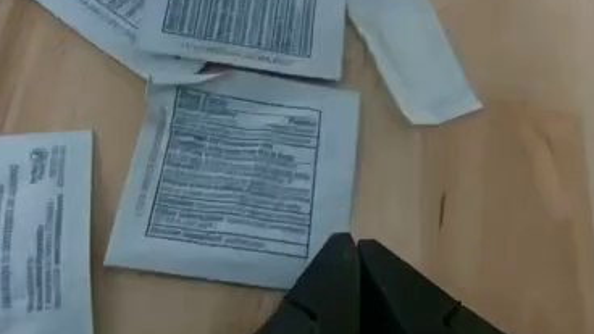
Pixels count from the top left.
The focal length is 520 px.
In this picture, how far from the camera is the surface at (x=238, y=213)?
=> About 114 millimeters.
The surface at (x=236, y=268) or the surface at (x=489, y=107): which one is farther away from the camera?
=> The surface at (x=489, y=107).
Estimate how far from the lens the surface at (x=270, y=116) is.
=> About 122 millimeters.
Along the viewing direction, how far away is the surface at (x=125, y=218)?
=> About 111 millimeters.
